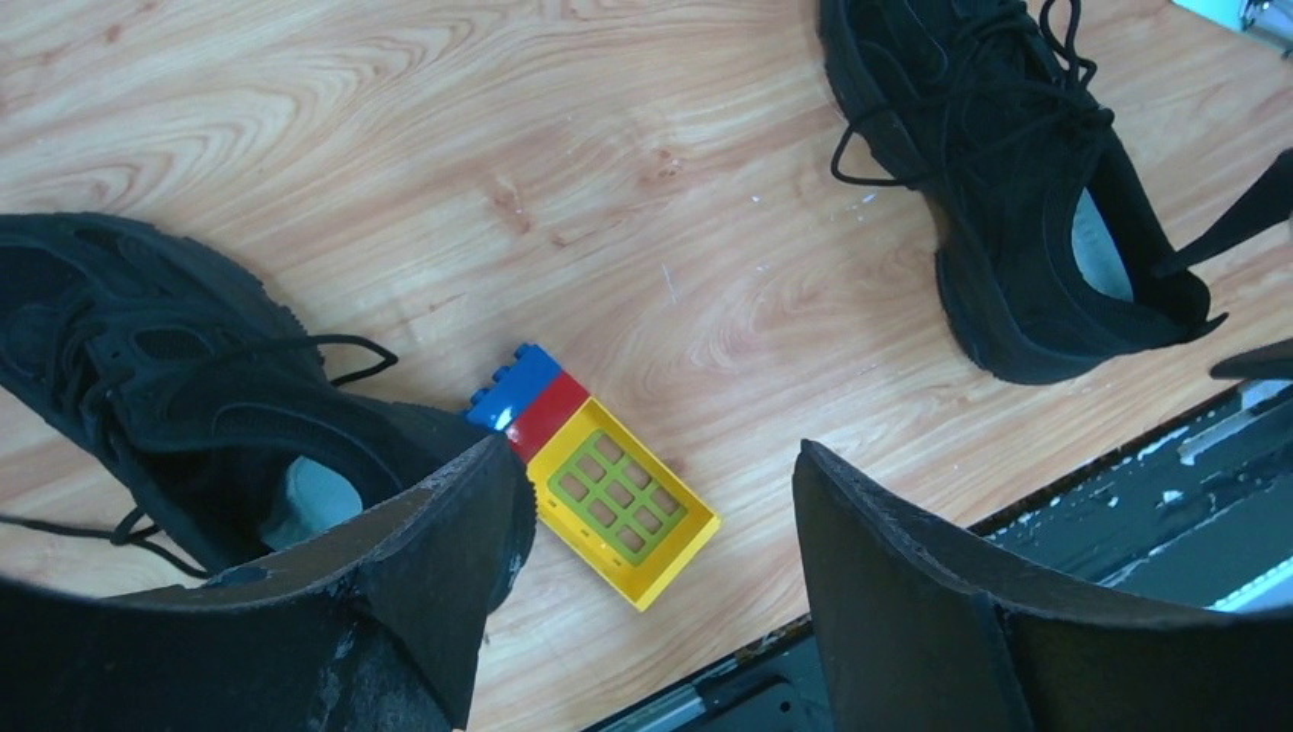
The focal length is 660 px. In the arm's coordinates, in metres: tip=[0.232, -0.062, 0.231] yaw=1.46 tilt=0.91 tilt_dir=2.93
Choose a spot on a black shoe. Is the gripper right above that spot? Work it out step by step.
Black shoe: at (159, 359)
Spot straight below the gripper: (601, 410)
Gap right in the image ≈ -0.169 m
Gap up in the image ≈ 0.020 m
Image right, in the arm's axes = (cos(yaw), sin(yaw)) = (cos(1.46), sin(1.46)) = (0.111, 0.994)
Image up, in the arm's axes = (-sin(yaw), cos(yaw)) = (-0.994, 0.111)
Move = gap right * image right + gap up * image up = -0.169 * (0.111, 0.994) + 0.020 * (-0.994, 0.111) = (-0.039, -0.166) m
New position = tip + move = (0.232, -0.062) + (-0.039, -0.166) = (0.193, -0.228) m
Distance to move = sqrt((-0.039)^2 + (-0.166)^2) = 0.171 m
Lined up (within 0.02 m)? 0.171 >= 0.02, so no
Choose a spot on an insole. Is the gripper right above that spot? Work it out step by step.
Insole: at (1097, 255)
Spot straight below the gripper: (601, 410)
Gap right in the image ≈ 0.250 m
Gap up in the image ≈ 0.084 m
Image right, in the arm's axes = (cos(yaw), sin(yaw)) = (cos(1.46), sin(1.46)) = (0.111, 0.994)
Image up, in the arm's axes = (-sin(yaw), cos(yaw)) = (-0.994, 0.111)
Move = gap right * image right + gap up * image up = 0.250 * (0.111, 0.994) + 0.084 * (-0.994, 0.111) = (-0.056, 0.258) m
New position = tip + move = (0.232, -0.062) + (-0.056, 0.258) = (0.176, 0.196) m
Distance to move = sqrt((-0.056)^2 + 0.258^2) = 0.264 m
Lined up (within 0.02 m)? 0.264 >= 0.02, so no
